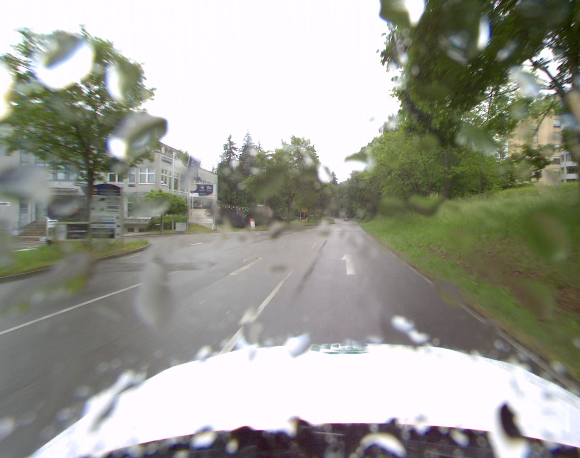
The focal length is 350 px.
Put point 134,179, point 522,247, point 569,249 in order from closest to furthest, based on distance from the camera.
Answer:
point 569,249 < point 522,247 < point 134,179

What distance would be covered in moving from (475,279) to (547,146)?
1137 centimetres

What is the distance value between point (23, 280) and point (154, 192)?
28.2 m

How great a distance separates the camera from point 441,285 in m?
6.95

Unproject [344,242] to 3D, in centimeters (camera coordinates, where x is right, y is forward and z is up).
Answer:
(302, 1855, -68)

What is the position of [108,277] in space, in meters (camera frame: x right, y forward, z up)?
(-4.49, 9.59, -1.19)

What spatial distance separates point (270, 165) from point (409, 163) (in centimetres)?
1677

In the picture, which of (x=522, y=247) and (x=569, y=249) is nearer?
(x=569, y=249)

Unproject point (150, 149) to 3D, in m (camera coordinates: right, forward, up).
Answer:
(-5.42, 14.54, 3.16)

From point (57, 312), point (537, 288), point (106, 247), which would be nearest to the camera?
point (57, 312)

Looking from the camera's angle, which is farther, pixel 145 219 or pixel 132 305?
pixel 145 219

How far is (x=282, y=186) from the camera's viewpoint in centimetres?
4580

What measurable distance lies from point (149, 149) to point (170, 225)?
25.6 metres

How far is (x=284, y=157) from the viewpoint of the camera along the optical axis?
138 ft

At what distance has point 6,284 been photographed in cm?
918

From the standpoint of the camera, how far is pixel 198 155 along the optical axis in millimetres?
42859

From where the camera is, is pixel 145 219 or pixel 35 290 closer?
pixel 35 290

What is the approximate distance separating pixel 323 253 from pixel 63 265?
834 centimetres

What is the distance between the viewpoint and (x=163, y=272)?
33.3ft

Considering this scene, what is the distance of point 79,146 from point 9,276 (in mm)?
6054

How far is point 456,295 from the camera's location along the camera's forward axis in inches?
241

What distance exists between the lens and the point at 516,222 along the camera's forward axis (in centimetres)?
1211

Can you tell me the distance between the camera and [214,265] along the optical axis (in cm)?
1129
